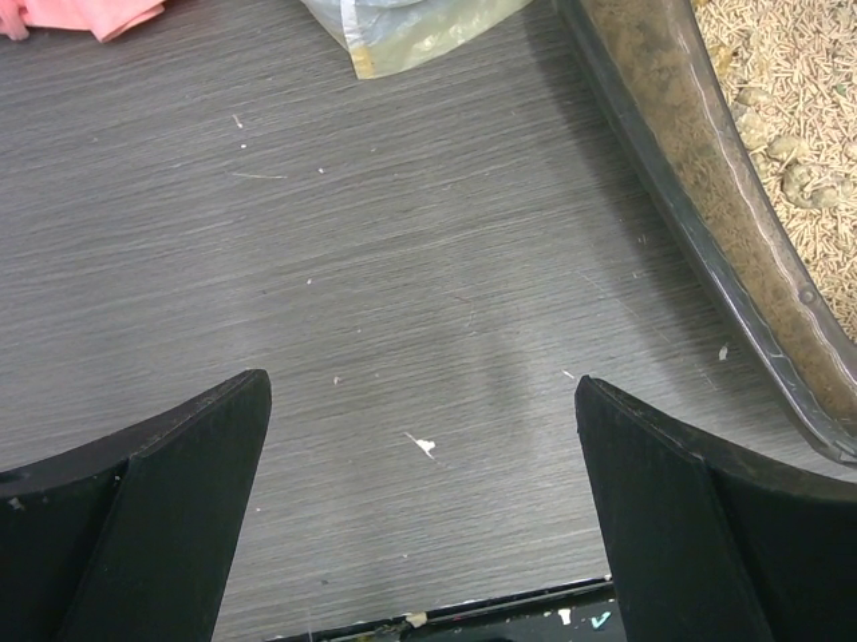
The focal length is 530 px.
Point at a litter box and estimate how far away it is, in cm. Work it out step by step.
Position in the image: (640, 50)
Opposite edges: (680, 244), (768, 201)
Span in pixels = √((768 − 680)² + (244 − 201)²) = 98 px
Real span ≈ 4.7 cm
Depth = focal length × real span / span in pixels = 530 × 4.7 / 98 = 25.4 cm
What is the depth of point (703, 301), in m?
0.317
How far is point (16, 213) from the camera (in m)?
0.352
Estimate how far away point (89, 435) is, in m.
0.339
